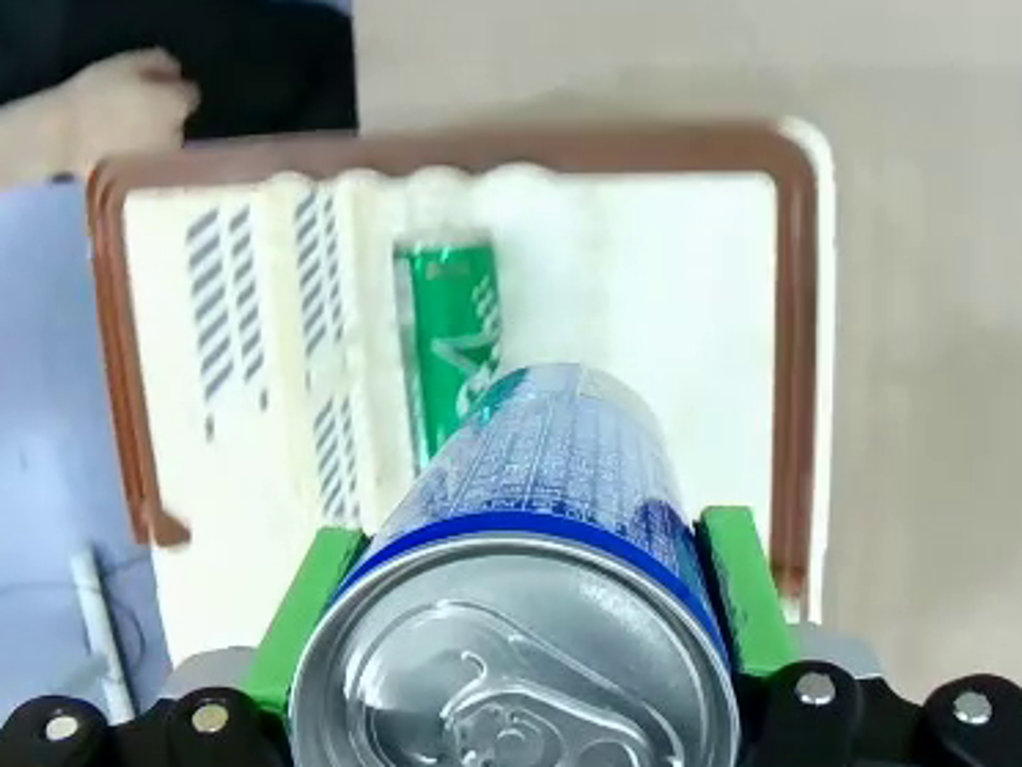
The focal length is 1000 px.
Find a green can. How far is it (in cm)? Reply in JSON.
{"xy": [446, 273], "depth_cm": 46.8}
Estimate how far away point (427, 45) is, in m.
0.50
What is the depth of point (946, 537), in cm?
46.7
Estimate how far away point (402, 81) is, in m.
0.51
